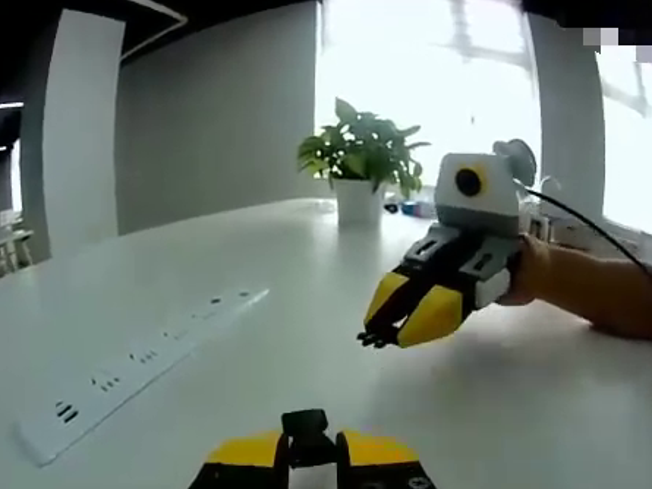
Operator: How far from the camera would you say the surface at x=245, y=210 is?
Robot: 1.183 m
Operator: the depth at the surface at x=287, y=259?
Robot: 0.486 m
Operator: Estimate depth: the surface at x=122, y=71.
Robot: 2.560 m
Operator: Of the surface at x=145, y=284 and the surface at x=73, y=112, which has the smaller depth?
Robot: the surface at x=145, y=284
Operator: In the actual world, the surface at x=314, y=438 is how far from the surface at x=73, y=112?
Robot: 2.502 m
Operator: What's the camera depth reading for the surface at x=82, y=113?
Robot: 1.597 m
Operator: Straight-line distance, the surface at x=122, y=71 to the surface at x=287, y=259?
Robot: 3.660 m
